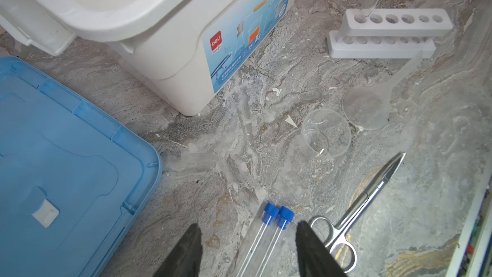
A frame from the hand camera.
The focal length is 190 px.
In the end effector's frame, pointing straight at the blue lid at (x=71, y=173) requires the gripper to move down.
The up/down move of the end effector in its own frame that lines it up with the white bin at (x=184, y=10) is 9.4 centimeters up.
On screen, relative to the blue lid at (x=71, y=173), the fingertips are lower.
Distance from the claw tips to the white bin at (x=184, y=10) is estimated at 13.8 centimeters.
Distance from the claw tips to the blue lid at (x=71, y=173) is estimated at 26.5 centimeters.
